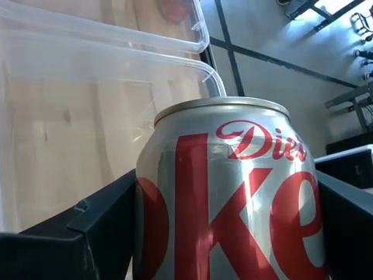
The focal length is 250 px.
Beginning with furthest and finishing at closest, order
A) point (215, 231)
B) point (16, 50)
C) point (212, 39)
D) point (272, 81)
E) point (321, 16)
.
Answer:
point (321, 16), point (272, 81), point (212, 39), point (16, 50), point (215, 231)

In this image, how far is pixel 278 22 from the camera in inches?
105.37

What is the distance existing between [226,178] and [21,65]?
386mm

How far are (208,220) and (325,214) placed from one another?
4.2cm

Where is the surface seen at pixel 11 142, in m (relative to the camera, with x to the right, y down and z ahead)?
(-0.214, 0.003, 0.322)

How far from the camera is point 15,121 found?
33.2cm

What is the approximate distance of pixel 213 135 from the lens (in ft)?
0.256

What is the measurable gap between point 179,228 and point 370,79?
452.2 centimetres

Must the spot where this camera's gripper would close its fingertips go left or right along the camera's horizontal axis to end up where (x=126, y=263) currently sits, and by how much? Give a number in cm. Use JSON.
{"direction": "left", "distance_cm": 3.8}

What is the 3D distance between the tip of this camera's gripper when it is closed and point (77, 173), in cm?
29.6

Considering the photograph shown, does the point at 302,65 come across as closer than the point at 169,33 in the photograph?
No

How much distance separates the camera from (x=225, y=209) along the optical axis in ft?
0.229

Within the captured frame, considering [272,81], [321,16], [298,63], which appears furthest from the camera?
[321,16]

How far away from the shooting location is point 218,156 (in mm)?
74

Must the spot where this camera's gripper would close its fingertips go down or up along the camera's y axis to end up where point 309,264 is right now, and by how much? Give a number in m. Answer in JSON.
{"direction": "down", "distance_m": 0.018}

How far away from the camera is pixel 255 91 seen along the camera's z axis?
206.0 centimetres

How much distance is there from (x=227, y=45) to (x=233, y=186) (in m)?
2.147

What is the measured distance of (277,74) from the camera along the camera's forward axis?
2315 mm

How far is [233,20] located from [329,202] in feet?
7.889

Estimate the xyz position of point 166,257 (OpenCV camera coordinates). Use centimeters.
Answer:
(-0.6, 3.3, 7.2)

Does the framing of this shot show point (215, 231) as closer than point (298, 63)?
Yes

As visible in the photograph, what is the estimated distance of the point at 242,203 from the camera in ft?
0.229

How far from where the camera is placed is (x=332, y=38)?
3397 millimetres

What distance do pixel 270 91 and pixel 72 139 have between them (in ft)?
6.785

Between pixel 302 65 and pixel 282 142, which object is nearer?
pixel 282 142

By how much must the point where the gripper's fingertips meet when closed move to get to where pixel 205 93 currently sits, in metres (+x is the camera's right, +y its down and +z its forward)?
(0.023, -0.118, 0.427)

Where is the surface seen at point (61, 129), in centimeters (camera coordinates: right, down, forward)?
(-17.2, -1.4, 35.8)
